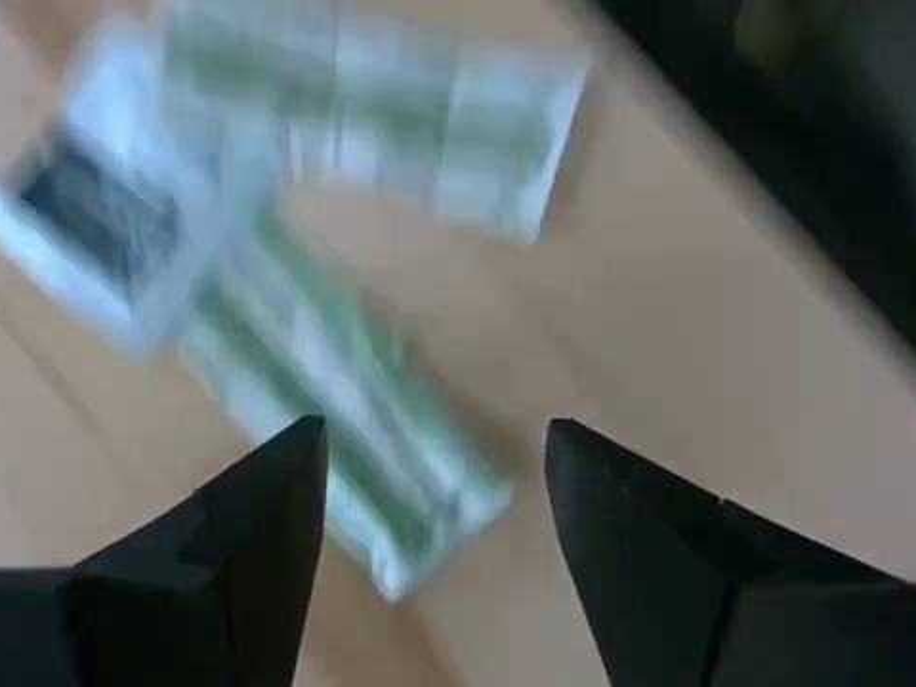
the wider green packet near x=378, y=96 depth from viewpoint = 137 millimeters
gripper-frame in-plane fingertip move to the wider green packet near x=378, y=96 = 13 millimeters to the left, then 61 millimeters up
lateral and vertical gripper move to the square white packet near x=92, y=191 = 78 millimeters to the left, then 41 millimeters up
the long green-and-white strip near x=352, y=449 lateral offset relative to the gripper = 19 millimeters to the left
